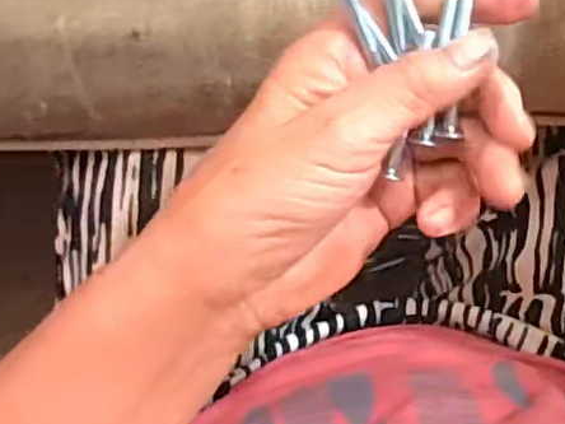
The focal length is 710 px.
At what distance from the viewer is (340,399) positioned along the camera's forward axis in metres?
0.361

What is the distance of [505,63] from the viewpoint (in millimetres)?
304

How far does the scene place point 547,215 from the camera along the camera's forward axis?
0.412 m

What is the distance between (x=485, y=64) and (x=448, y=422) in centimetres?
17.8

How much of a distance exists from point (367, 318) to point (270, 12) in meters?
0.215

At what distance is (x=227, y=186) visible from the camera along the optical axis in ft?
0.766

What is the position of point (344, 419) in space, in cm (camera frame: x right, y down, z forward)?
(3.2, 9.8, 34.5)

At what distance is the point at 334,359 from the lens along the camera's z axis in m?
0.404

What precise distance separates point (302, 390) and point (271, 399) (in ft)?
0.052

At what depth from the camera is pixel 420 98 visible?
23.0cm

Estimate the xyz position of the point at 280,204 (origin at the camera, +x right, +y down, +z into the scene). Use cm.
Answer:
(0.2, -0.3, 23.0)

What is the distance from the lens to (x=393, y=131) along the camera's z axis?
9.02 inches

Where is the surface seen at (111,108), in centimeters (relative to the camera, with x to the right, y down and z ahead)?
(-7.1, -4.7, 34.8)

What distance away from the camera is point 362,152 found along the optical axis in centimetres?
23.0

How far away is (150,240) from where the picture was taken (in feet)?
0.789
